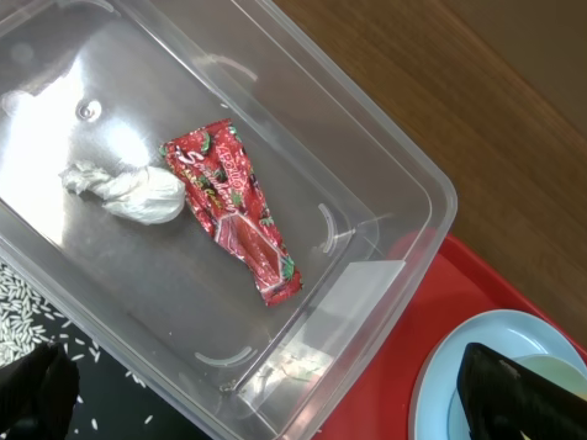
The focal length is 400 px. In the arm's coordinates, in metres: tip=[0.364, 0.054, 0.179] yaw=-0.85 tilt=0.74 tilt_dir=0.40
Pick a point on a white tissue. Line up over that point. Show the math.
White tissue: at (142, 195)
Going straight down, the gripper lands at: (190, 334)
Gap right in the picture ≈ -0.037 m
Gap up in the picture ≈ 0.083 m
Picture right, in the arm's axes = (cos(yaw), sin(yaw)) = (cos(-0.85), sin(-0.85)) = (0.660, -0.751)
Picture up, in the arm's axes = (-sin(yaw), cos(yaw)) = (0.751, 0.660)
Move = gap right * picture right + gap up * picture up = -0.037 * (0.660, -0.751) + 0.083 * (0.751, 0.660) = (0.038, 0.083) m
Target = tip + move = (0.364, 0.054) + (0.038, 0.083) = (0.402, 0.137) m
Length of the move = sqrt(0.038^2 + 0.083^2) = 0.091 m
Lined up before the move (within 0.02 m)? 0.091 >= 0.02, so no
